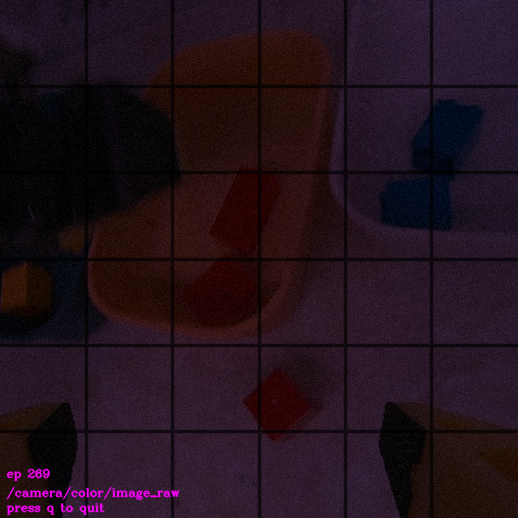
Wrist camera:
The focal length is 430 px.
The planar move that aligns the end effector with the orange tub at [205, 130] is 0.02 m left and 0.01 m up.
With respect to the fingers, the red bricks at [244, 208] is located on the right.
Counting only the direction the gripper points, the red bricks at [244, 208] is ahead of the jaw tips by 0.25 m.
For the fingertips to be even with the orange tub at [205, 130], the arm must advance 0.35 m.
